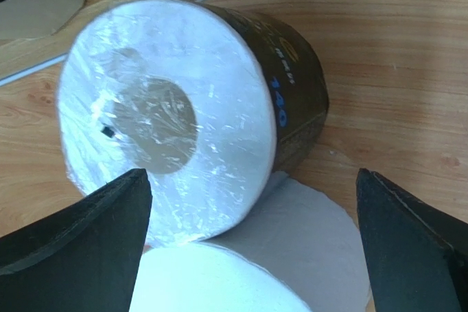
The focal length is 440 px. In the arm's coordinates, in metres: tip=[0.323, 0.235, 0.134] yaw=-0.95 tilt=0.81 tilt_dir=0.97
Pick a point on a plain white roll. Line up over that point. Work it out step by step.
Plain white roll: pixel (162, 80)
Going straight down, the gripper lands at: (269, 167)
Error right in the picture ≈ -0.042 m
Error up in the picture ≈ 0.032 m
Picture right, in the arm's axes = (cos(yaw), sin(yaw)) = (cos(-0.95), sin(-0.95)) = (0.582, -0.813)
Picture up, in the arm's axes = (-sin(yaw), cos(yaw)) = (0.813, 0.582)
Move = error right × picture right + error up × picture up = -0.042 × (0.582, -0.813) + 0.032 × (0.813, 0.582) = (0.002, 0.053) m
Goal = tip + move = (0.323, 0.235) + (0.002, 0.053) = (0.325, 0.288) m
Length of the move = √(0.002² + 0.053²) = 0.053 m
Lined up before the move (within 0.02 m)? 0.053 ≥ 0.02, so no
